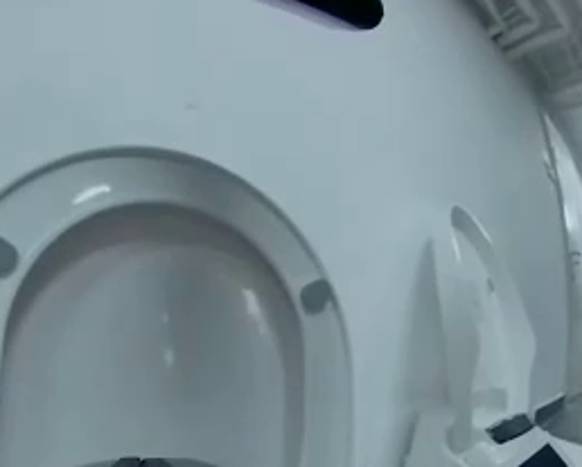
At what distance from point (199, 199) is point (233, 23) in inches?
22.64

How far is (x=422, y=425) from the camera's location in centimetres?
74.7

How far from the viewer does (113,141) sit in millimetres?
456

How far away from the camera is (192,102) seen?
1.848ft

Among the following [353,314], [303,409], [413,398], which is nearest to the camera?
[303,409]

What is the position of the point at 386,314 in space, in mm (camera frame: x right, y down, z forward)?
(214, 169, 783)

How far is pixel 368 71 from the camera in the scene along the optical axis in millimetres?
960

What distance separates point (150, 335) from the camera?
22.0 centimetres

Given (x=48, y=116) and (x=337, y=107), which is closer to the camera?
(x=48, y=116)

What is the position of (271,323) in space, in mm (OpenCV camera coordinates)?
(-13, 75, 287)

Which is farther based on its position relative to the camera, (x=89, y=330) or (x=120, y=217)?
(x=120, y=217)

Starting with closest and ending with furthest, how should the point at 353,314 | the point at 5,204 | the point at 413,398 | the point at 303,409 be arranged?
the point at 5,204
the point at 303,409
the point at 353,314
the point at 413,398

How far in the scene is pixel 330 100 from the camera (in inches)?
31.79

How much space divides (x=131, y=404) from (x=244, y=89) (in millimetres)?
598

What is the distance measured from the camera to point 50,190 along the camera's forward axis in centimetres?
19.6

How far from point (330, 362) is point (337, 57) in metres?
0.794

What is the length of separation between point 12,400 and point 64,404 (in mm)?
35

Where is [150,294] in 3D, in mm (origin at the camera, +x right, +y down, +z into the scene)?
(-99, 43, 230)

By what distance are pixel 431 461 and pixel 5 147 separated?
947mm

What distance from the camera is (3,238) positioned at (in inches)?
6.43

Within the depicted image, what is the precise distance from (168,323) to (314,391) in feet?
0.469

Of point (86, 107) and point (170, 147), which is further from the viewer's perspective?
point (170, 147)

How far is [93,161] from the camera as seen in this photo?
22.6 cm
